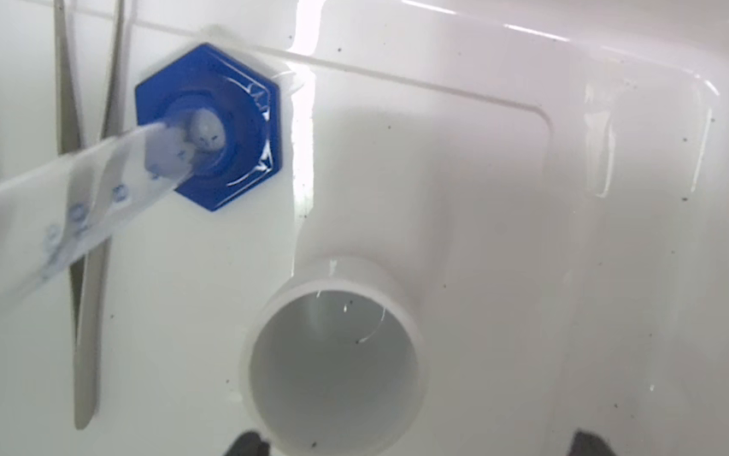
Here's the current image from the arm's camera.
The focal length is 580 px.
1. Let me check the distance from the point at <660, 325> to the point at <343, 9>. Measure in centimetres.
13.1 cm
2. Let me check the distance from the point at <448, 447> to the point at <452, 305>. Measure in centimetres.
4.4 cm
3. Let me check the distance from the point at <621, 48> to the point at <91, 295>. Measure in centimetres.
17.0 cm
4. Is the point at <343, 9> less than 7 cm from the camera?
No
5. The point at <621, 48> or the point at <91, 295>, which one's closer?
The point at <621, 48>
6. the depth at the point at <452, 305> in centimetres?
18.1 cm
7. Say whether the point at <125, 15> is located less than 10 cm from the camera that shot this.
No
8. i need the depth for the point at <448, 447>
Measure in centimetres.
19.5 cm
